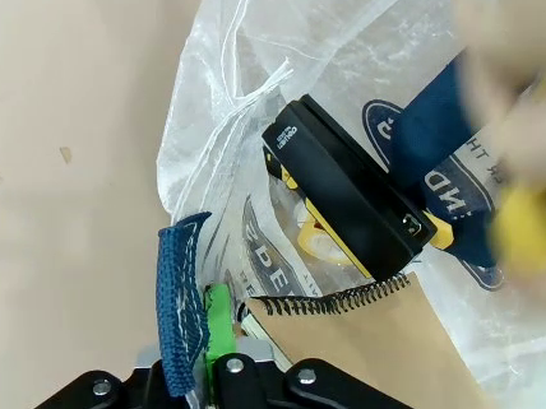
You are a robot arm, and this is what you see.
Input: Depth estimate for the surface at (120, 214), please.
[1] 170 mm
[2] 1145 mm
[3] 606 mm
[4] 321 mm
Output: [4] 321 mm
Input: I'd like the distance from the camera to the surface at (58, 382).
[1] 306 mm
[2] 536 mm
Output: [1] 306 mm
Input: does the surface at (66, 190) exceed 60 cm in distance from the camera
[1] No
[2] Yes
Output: [1] No
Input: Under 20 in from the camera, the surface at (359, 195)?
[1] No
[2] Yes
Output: [2] Yes
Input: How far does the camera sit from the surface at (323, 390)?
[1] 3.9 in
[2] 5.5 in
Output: [1] 3.9 in
